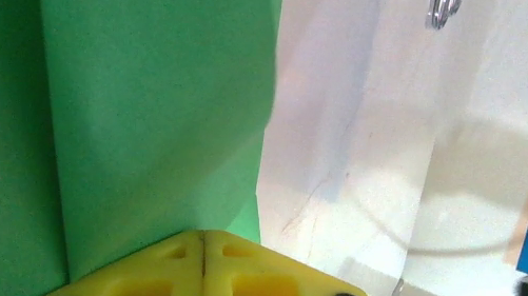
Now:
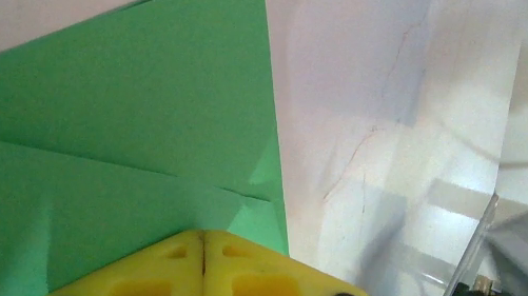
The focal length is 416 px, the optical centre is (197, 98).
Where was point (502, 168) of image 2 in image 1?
[410, 254]
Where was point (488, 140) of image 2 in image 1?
[401, 225]
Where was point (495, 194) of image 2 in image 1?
[402, 279]
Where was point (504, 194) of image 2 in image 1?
[409, 279]
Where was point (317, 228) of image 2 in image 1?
hidden
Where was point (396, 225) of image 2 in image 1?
hidden
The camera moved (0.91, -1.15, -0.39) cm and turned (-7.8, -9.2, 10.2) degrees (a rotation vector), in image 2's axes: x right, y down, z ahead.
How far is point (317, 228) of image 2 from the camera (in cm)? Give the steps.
Same point in image 1: hidden, so can't triangulate
Depth by eye ≈ 14.5 cm
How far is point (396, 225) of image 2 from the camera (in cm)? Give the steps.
Same point in image 1: hidden, so can't triangulate
Depth by eye ≈ 22.1 cm
